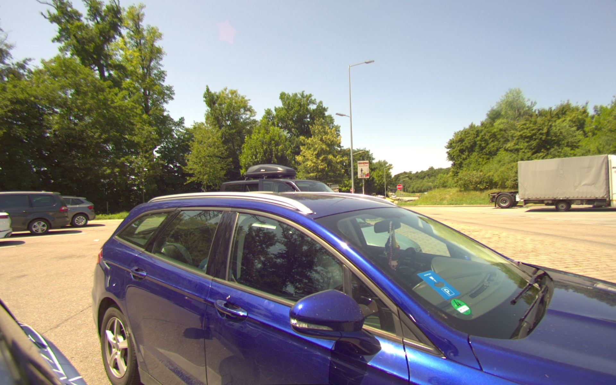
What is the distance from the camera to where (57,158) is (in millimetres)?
23883

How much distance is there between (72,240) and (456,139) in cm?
4877

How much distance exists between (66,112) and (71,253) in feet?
73.2

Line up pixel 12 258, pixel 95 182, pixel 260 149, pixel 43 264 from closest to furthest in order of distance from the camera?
1. pixel 43 264
2. pixel 12 258
3. pixel 95 182
4. pixel 260 149

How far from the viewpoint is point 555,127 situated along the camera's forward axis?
36468 millimetres

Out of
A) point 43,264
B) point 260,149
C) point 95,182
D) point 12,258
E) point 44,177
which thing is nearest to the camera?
point 43,264

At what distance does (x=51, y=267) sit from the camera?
6857 millimetres

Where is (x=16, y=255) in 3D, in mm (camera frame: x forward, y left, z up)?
(8369, 7505, -1622)

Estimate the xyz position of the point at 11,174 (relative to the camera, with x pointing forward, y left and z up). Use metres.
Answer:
(21.11, 19.25, 1.11)

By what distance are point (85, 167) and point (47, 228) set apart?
12705 millimetres

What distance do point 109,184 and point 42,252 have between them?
74.6ft

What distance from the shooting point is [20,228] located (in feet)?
40.2

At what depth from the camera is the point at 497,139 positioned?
48352mm

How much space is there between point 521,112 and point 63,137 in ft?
166

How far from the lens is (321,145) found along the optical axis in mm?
23889

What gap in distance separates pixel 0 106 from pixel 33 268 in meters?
21.0

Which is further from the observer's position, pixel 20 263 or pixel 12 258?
pixel 12 258

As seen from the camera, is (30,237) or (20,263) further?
(30,237)

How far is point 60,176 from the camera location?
24.8m

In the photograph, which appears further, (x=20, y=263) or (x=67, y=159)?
(x=67, y=159)

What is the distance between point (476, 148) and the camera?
1772 inches

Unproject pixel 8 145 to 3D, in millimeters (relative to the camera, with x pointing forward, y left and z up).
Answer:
(21133, 19457, 2921)

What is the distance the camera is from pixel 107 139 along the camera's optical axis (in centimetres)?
2546
